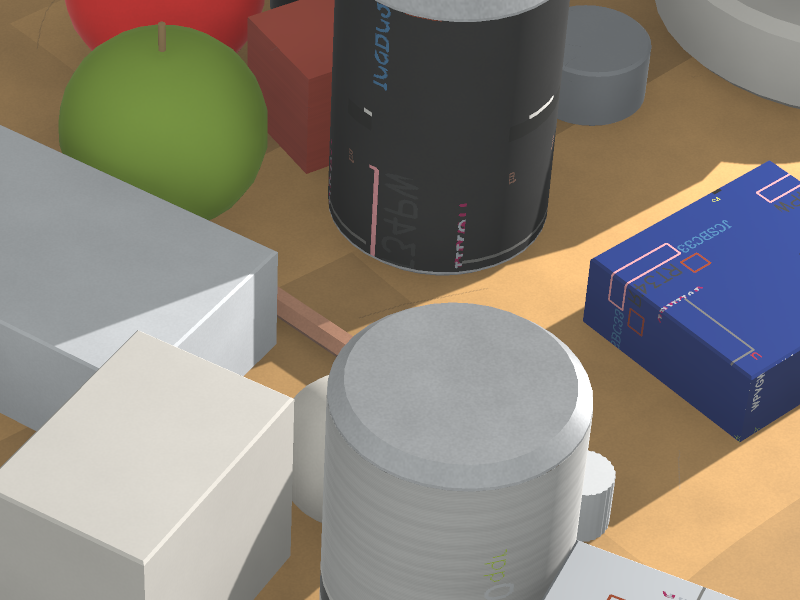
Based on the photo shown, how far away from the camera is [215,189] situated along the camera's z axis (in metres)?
0.839

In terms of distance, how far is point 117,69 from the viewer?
2.732 feet

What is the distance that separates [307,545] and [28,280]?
4.61 inches

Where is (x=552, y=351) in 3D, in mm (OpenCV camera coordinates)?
(38, 13, 652)

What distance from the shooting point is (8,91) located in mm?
921

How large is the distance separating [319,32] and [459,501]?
30.0 centimetres

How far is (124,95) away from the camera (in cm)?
82.7

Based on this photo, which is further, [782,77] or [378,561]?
[782,77]

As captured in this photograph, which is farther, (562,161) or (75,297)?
(562,161)

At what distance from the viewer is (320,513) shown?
29.57 inches

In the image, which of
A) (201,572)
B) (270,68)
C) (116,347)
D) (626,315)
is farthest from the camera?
(270,68)

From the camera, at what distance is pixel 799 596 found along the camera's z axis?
75.9 cm

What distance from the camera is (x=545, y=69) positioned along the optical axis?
0.815 meters

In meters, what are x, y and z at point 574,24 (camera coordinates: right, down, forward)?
(0.062, -0.098, 0.926)

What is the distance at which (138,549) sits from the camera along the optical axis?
67.3cm

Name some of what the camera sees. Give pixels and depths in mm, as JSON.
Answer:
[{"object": "cylinder", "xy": [602, 66], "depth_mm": 908}]

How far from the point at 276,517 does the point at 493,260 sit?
0.497 feet

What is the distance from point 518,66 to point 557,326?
0.296 ft
